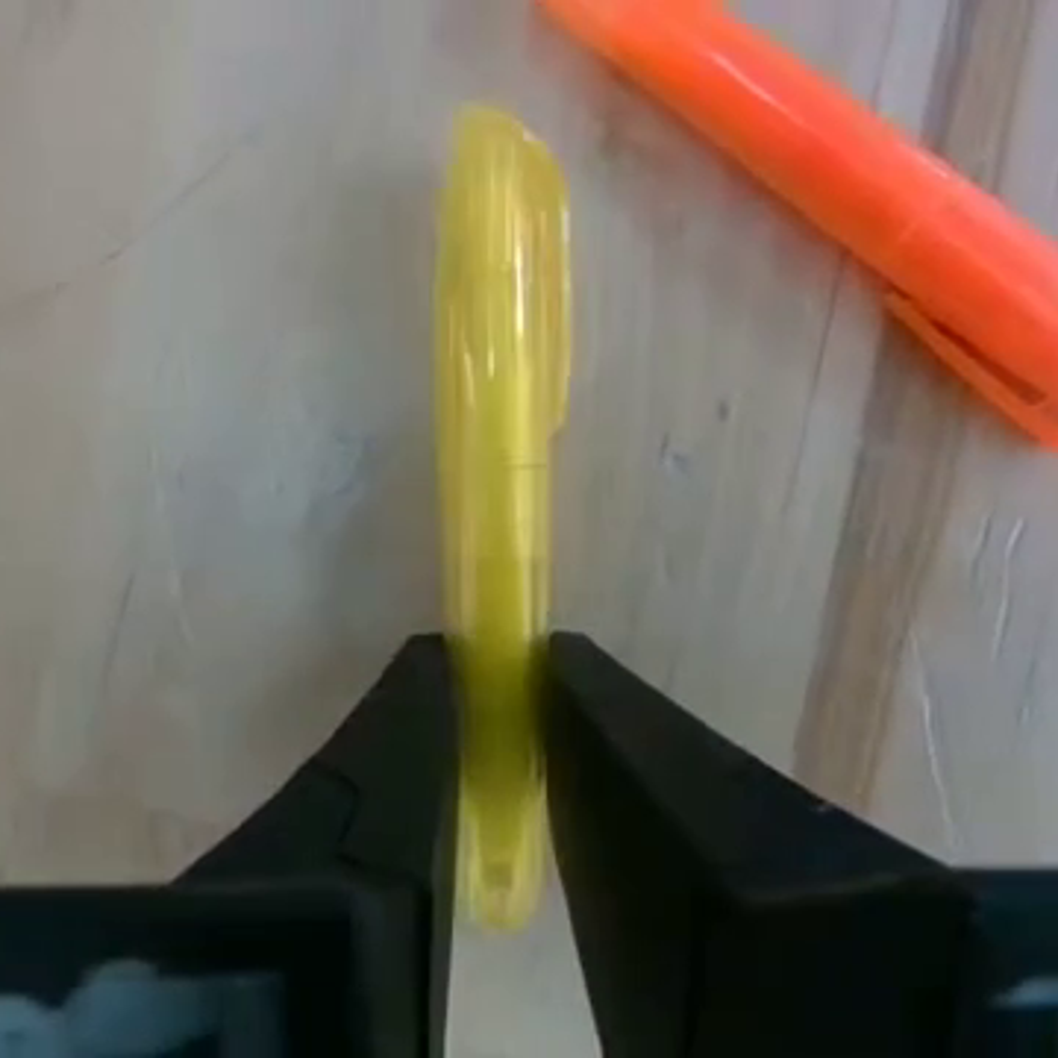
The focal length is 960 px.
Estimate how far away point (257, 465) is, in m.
0.11
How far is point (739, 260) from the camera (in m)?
0.11
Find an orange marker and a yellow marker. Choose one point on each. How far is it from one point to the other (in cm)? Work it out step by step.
Orange marker: at (1033, 327), depth ~ 9.6 cm
Yellow marker: at (504, 298), depth ~ 10.0 cm
Offset across the image ~ 5.4 cm
Depth offset = 10.0 - 9.6 = 0.4 cm
Distance = sqrt(offset across the image**2 + depth offset**2) = sqrt(5.4**2 + 0.4**2) = 5.4 cm
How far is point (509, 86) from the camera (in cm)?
10.7
